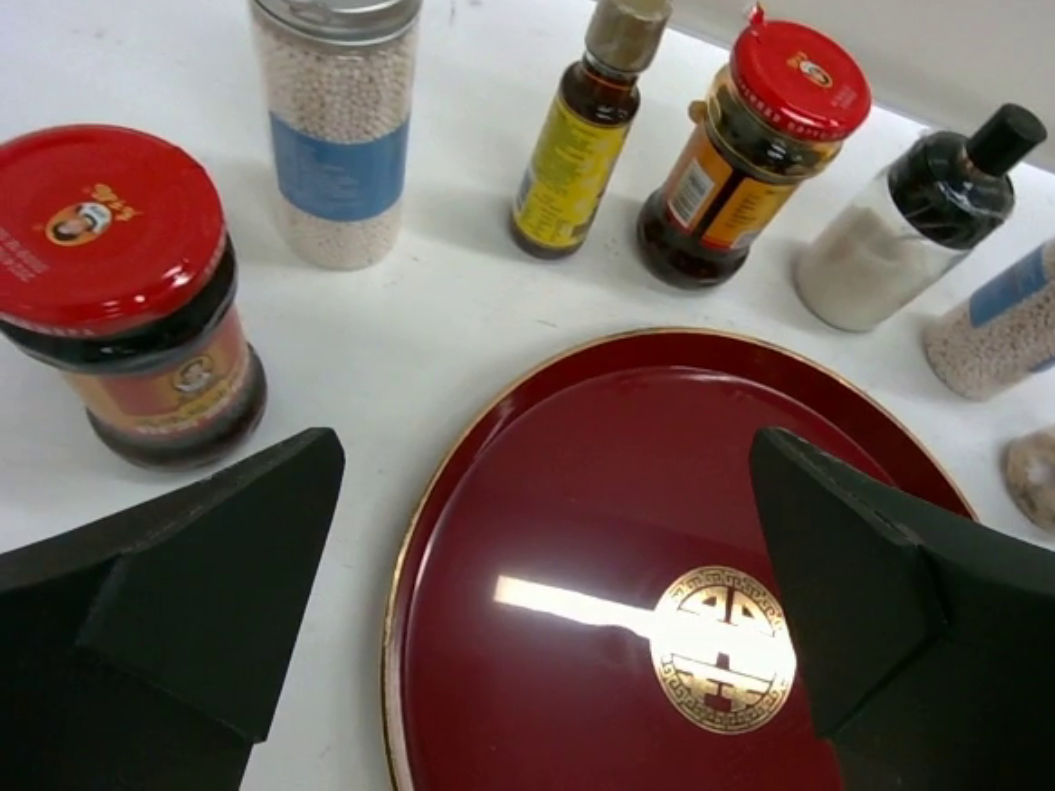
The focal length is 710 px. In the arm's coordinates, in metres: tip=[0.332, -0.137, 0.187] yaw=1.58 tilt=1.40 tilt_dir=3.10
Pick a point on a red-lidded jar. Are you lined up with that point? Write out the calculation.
Red-lidded jar: pixel (127, 294)
Going straight down, the gripper lands at: (434, 598)
Error right in the image: about -0.102 m
Error up in the image: about 0.047 m
Image right, in the arm's axes = (cos(yaw), sin(yaw)) = (cos(1.58), sin(1.58)) = (-0.009, 1.000)
Image up, in the arm's axes = (-sin(yaw), cos(yaw)) = (-1.000, -0.009)
Move = error right * image right + error up * image up = -0.102 * (-0.009, 1.000) + 0.047 * (-1.000, -0.009) = (-0.046, -0.102) m
Target = tip + move = (0.332, -0.137) + (-0.046, -0.102) = (0.286, -0.239) m
Distance to move = sqrt((-0.046)^2 + (-0.102)^2) = 0.112 m
Lined up (within 0.02 m)? 0.112 >= 0.02, so no
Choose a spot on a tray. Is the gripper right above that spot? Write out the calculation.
Tray: pixel (598, 574)
Going straight down, the gripper lands at: (434, 598)
Error right in the image: about 0.072 m
Error up in the image: about 0.014 m
Image right, in the arm's axes = (cos(yaw), sin(yaw)) = (cos(1.58), sin(1.58)) = (-0.009, 1.000)
Image up, in the arm's axes = (-sin(yaw), cos(yaw)) = (-1.000, -0.009)
Move = error right * image right + error up * image up = 0.072 * (-0.009, 1.000) + 0.014 * (-1.000, -0.009) = (-0.015, 0.072) m
Target = tip + move = (0.332, -0.137) + (-0.015, 0.072) = (0.317, -0.065) m
Distance to move = sqrt((-0.015)^2 + 0.072^2) = 0.074 m
Lined up (within 0.02 m)? 0.074 >= 0.02, so no
